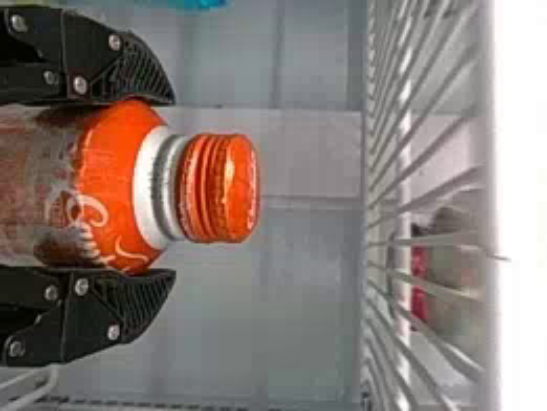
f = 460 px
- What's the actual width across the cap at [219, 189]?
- 2.7 cm.
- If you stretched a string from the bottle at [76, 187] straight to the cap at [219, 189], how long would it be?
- 4.2 cm.
